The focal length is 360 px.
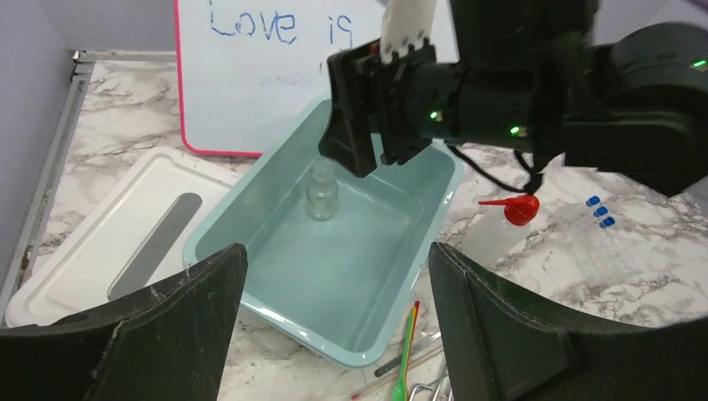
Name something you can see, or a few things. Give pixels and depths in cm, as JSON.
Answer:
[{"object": "red nozzle", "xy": [522, 210], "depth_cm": 44.1}]

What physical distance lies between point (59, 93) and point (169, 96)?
17.4 centimetres

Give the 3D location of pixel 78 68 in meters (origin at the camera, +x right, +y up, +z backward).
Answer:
(-0.487, 0.237, -0.623)

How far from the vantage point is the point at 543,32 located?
18.5 cm

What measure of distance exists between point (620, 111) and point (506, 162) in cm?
51.5

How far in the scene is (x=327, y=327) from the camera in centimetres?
46.0

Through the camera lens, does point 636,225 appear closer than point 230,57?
No

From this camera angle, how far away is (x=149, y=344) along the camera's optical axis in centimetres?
7.6

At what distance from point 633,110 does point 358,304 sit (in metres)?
0.381

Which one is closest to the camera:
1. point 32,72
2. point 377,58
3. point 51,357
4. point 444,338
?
point 51,357

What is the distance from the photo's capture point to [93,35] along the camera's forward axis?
0.622 m

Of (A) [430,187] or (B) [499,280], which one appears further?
(A) [430,187]

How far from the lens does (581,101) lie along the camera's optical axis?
7.16 inches

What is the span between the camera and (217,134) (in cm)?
54.0

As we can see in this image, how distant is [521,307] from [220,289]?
8.9 cm

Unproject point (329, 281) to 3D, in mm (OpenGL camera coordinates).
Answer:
(-38, -105, -493)

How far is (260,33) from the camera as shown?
0.509 meters

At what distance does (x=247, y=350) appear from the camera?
0.434 m
